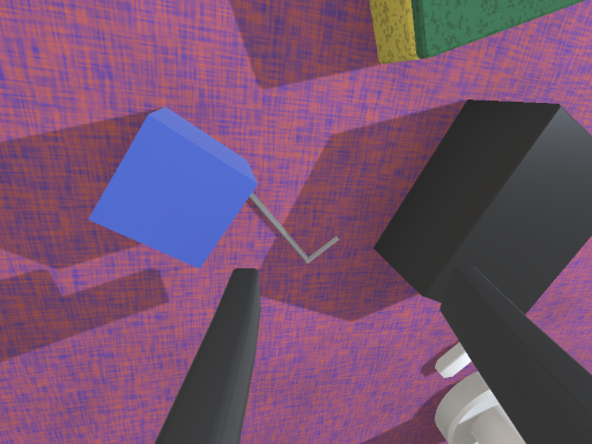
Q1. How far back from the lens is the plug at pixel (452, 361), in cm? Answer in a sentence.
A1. I'd estimate 24.2 centimetres.

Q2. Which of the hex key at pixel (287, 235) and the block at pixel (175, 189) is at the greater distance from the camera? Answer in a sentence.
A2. I'd go with the hex key.

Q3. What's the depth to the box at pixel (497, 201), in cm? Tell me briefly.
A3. Maybe 13.1 centimetres.

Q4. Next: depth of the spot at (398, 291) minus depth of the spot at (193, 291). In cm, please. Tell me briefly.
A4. 4.0 centimetres farther.

